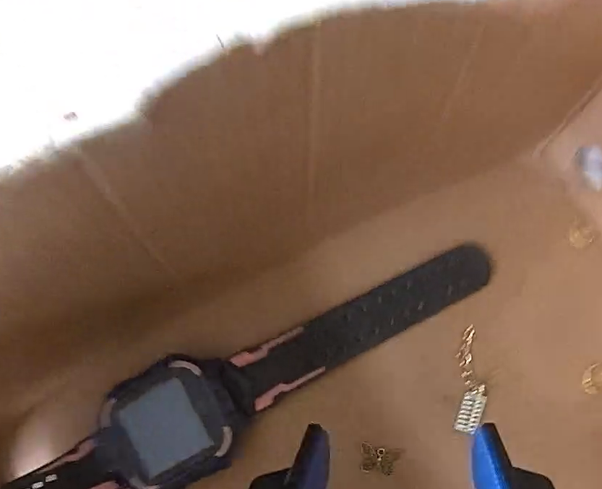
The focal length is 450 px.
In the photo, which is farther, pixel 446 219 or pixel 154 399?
pixel 446 219

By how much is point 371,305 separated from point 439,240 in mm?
39

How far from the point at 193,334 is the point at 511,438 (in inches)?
5.05

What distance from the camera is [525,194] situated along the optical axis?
0.179 metres

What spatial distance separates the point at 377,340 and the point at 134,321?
85 mm

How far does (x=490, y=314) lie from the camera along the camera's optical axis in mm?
162

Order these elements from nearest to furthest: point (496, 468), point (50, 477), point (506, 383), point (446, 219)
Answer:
point (496, 468), point (50, 477), point (506, 383), point (446, 219)

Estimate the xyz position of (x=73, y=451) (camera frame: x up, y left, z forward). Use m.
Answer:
(-0.066, 0.085, 0.132)

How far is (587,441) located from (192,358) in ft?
0.539

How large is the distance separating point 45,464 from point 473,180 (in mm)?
203

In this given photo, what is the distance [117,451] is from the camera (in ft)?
0.424

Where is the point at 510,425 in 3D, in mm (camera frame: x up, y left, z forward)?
(-69, -80, 148)

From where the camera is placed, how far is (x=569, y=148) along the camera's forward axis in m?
0.165

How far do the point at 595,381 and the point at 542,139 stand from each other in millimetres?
110

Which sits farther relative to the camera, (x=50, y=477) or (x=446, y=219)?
(x=446, y=219)

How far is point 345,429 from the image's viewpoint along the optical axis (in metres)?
0.148

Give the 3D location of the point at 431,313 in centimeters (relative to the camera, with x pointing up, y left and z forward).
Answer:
(-2.5, -4.8, 15.8)

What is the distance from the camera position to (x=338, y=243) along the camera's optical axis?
0.169 m

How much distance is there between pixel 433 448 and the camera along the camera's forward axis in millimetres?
145

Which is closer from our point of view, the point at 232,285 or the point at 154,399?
the point at 154,399

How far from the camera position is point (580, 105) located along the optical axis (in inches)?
5.81

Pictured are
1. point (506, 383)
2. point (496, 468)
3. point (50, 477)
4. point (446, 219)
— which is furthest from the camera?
point (446, 219)

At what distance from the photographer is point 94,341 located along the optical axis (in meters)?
0.138
